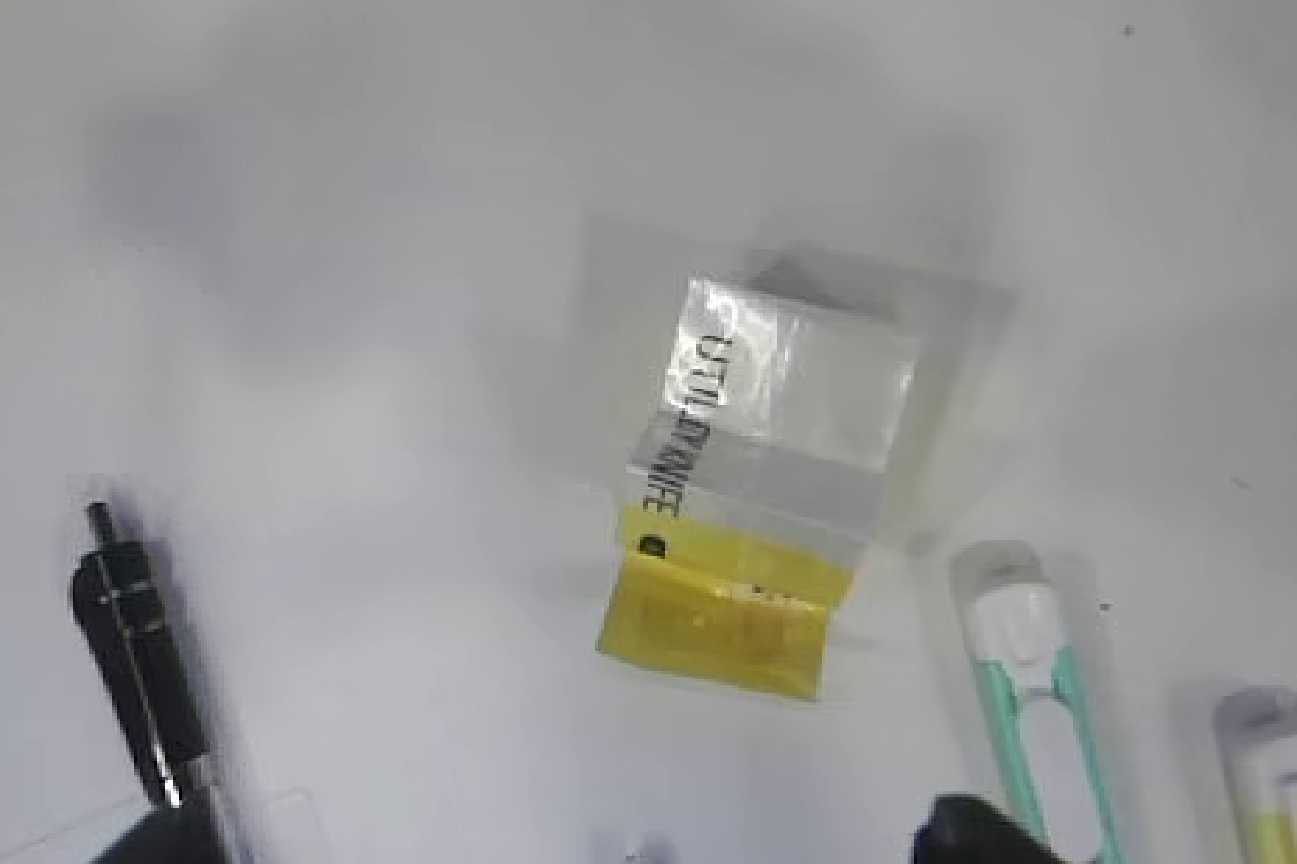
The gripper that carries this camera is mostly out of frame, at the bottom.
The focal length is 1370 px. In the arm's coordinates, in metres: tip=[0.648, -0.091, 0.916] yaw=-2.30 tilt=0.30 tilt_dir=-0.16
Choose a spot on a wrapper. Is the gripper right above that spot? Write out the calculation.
Wrapper: pixel (753, 507)
Spot straight below the gripper: (652, 583)
Offset right in the picture ≈ 0.017 m
Offset up in the picture ≈ 0.017 m
Picture right, in the arm's axes = (cos(yaw), sin(yaw)) = (cos(-2.30), sin(-2.30)) = (-0.666, -0.746)
Picture up, in the arm's axes = (-sin(yaw), cos(yaw)) = (0.746, -0.666)
Move = offset right · picture right + offset up · picture up = 0.017 · (-0.666, -0.746) + 0.017 · (0.746, -0.666) = (0.001, -0.024) m
New position = tip + move = (0.648, -0.091) + (0.001, -0.024) = (0.649, -0.115) m
Distance to move = √(0.001² + (-0.024)²) = 0.024 m
Lined up (within 0.02 m)? 0.024 ≥ 0.02, so no
